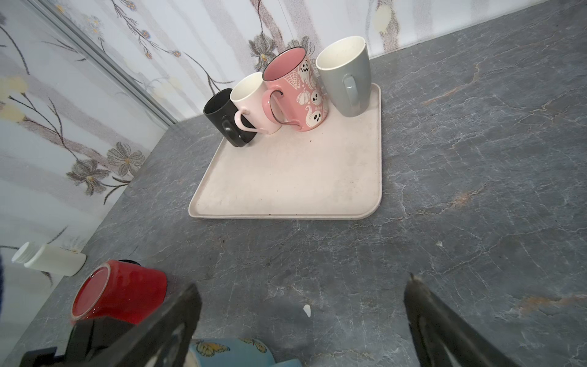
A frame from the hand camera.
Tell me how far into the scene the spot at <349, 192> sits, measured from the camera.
approximately 11.9 inches

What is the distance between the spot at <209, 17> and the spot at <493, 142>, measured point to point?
approximately 25.1 inches

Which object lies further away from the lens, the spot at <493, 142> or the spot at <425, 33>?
the spot at <425, 33>

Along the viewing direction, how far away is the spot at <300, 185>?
approximately 13.7 inches

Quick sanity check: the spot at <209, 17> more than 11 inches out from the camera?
yes

